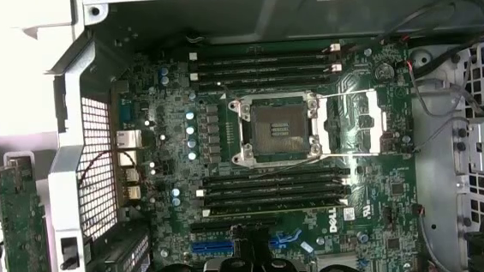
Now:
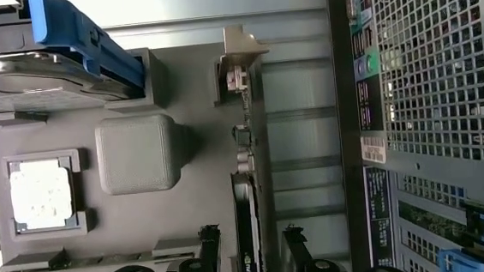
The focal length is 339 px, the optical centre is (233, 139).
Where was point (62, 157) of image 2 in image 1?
out of view
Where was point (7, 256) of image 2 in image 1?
out of view
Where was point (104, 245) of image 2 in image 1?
out of view
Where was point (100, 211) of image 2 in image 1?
out of view
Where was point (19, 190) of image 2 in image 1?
out of view
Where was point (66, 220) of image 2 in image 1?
out of view
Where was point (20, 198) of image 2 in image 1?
out of view
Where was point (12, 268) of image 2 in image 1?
out of view
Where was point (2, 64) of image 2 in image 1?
out of view
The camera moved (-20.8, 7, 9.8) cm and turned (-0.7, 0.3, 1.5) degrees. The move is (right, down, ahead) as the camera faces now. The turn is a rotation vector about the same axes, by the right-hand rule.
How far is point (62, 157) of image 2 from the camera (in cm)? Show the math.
Same point in image 1: out of view, so can't triangulate
Depth ≈ 25.3 cm
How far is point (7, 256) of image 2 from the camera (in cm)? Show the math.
Same point in image 1: out of view, so can't triangulate
Depth ≈ 26.3 cm
